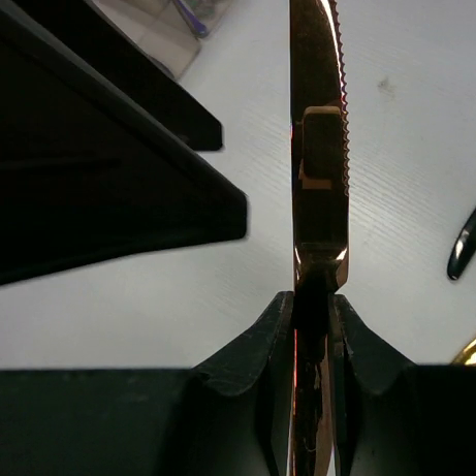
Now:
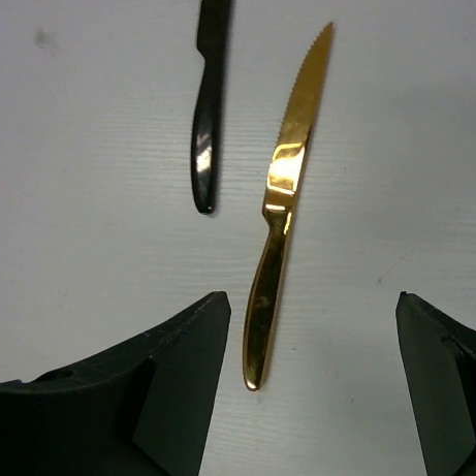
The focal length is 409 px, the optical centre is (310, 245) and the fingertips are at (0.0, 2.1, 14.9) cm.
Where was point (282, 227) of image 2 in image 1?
out of view
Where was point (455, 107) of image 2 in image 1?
out of view
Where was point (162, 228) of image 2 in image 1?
[408, 270]
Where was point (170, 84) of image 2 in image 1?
[468, 170]
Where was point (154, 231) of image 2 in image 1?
[400, 268]
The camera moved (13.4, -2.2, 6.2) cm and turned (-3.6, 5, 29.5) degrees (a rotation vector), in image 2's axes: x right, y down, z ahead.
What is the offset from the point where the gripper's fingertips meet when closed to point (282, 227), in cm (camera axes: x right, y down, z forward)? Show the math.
Same point in image 1: out of view, so can't triangulate
Estimated depth: about 23.6 cm
Right of the camera = (x - centre x) * depth / focal length = (282 - 310) * 23.6 / 409 = -1.6 cm
Down from the camera = (y - centre y) * depth / focal length = (227 - 245) * 23.6 / 409 = -1.0 cm
From the fingertips = (right, down, depth) - fingertips = (-1.6, -1.0, 23.6) - (0.0, 2.1, 14.9) = (-1.6, -3.1, 8.7) cm
Is that point where the fingertips would close? no
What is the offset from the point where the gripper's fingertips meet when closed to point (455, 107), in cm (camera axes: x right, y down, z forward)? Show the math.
Same point in image 1: out of view, so can't triangulate
Estimated depth: about 22.2 cm
Right of the camera = (x - centre x) * depth / focal length = (455 - 310) * 22.2 / 409 = 7.9 cm
Down from the camera = (y - centre y) * depth / focal length = (107 - 245) * 22.2 / 409 = -7.5 cm
From the fingertips = (right, down, depth) - fingertips = (7.9, -7.5, 22.2) - (0.0, 2.1, 14.9) = (7.9, -9.6, 7.3) cm
Is that point where the fingertips would close? no
